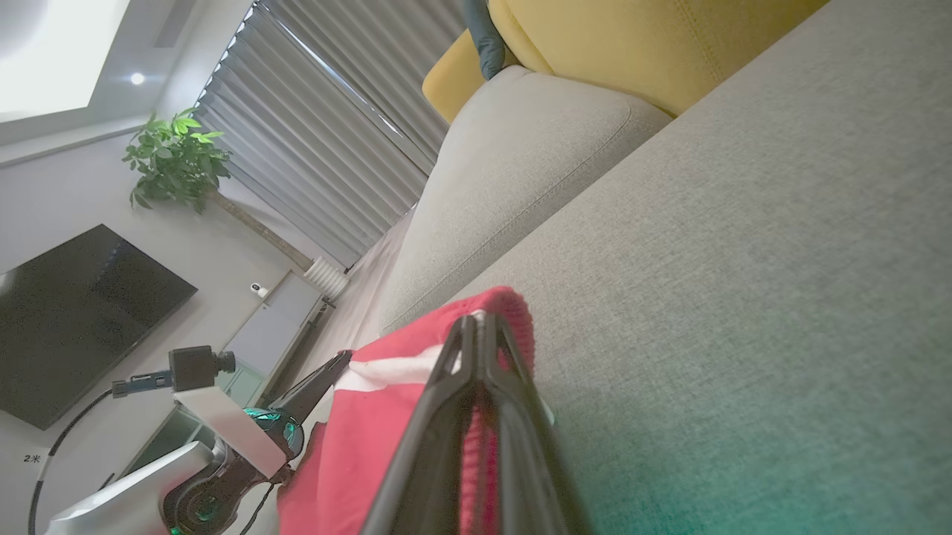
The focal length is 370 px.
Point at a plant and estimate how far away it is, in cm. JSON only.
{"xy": [175, 157], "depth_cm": 274.3}
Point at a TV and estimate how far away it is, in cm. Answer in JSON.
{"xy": [75, 320], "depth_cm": 194.9}
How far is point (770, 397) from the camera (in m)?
0.104
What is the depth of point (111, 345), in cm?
202.9
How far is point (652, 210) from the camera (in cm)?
20.1
